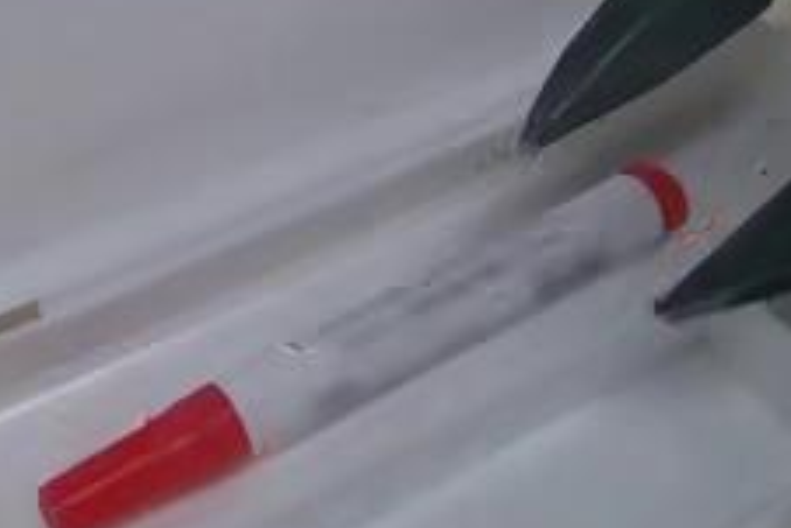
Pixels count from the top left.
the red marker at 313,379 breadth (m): 0.017
